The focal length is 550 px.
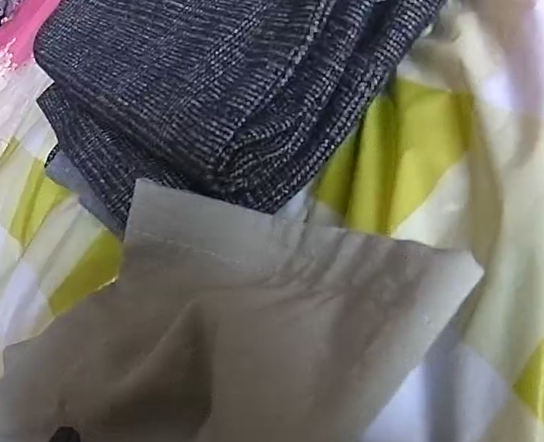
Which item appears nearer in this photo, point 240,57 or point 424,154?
point 424,154

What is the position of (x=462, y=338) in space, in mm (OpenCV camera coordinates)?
(44, 25, 121)

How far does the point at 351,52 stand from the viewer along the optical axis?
18.4cm

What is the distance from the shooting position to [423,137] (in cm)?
16.4

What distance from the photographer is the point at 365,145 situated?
0.18 meters

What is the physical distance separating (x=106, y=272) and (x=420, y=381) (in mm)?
173

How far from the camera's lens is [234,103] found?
170mm

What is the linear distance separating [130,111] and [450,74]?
0.11m

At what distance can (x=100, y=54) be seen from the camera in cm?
24.2

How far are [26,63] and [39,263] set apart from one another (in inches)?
14.03

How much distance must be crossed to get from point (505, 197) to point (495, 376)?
4.4 centimetres

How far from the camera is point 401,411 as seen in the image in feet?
0.40

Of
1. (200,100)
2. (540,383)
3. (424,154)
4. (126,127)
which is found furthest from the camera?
(126,127)

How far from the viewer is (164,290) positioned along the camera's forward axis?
17.0 cm

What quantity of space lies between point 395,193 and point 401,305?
0.169ft

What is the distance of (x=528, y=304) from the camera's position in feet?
0.38

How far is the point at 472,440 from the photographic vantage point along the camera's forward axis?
10.9 cm

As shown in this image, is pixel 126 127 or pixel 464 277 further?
pixel 126 127

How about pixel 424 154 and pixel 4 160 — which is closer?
pixel 424 154

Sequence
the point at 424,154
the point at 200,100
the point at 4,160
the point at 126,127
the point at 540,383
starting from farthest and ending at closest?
the point at 4,160
the point at 126,127
the point at 200,100
the point at 424,154
the point at 540,383

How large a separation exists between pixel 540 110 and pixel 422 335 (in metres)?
0.07

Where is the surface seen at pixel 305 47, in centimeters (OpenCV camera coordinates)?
(1.2, -5.3, 16.6)

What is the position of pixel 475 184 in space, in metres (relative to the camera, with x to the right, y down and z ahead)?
(0.054, -0.011, 0.142)
